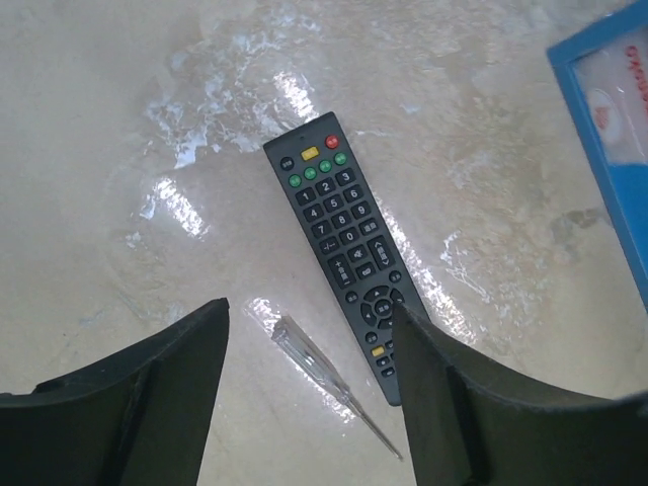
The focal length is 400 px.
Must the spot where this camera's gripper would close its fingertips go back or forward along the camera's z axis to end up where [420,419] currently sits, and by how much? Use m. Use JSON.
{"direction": "back", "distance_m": 0.043}

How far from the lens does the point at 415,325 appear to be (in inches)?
4.62

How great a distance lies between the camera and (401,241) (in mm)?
258

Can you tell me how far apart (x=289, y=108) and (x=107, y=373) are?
19.7cm

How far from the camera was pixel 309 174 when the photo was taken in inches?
9.13

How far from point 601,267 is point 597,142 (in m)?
0.086

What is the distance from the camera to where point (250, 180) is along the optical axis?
24.8cm

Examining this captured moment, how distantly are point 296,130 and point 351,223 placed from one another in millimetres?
64

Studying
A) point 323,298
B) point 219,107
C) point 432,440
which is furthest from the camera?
point 323,298

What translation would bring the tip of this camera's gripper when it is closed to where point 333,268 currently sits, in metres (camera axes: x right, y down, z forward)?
(0.010, -0.011, 0.089)

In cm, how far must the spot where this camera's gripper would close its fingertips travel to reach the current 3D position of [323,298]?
11.4

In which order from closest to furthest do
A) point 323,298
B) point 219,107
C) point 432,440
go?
point 432,440 < point 219,107 < point 323,298

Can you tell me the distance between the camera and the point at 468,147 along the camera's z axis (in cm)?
25.1

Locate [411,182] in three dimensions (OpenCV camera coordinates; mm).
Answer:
(52, -41, 252)

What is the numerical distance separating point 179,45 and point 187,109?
0.038 m

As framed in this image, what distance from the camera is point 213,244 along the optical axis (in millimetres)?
253

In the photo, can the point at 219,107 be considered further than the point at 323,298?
No

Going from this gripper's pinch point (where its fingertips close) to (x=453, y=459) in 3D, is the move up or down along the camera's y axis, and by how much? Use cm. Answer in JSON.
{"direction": "down", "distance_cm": 1.9}

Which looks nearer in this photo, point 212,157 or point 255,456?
point 212,157

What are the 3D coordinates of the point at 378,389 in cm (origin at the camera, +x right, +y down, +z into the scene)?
(3.3, 10.0, 27.4)

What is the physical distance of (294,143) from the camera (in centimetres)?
23.1

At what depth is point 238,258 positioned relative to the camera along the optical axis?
25.5 cm

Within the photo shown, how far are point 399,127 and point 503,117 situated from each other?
0.067m

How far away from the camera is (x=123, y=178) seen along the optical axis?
244 mm

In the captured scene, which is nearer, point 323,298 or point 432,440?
point 432,440

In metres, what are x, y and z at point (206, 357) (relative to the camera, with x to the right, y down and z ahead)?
(-0.038, 0.034, 0.121)

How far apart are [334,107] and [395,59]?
4.7 centimetres
